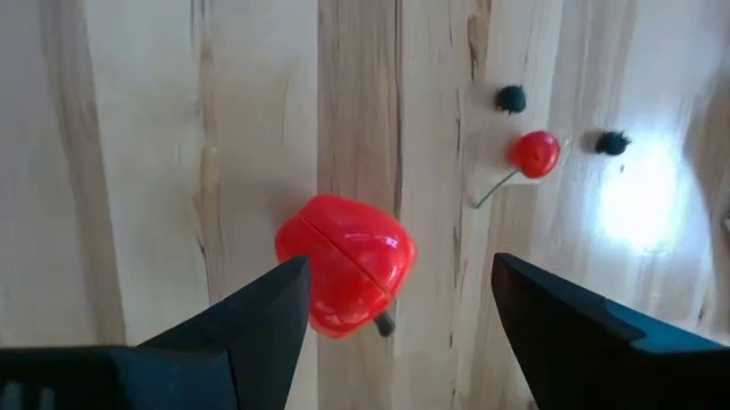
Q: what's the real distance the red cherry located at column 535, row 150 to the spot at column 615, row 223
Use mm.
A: 104 millimetres.
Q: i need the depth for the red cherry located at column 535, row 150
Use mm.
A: 192 millimetres.
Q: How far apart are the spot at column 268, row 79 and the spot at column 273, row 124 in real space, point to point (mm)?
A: 20 millimetres.
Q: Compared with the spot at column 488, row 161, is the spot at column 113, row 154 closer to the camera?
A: Yep.
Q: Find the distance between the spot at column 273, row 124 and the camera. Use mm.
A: 167 millimetres.
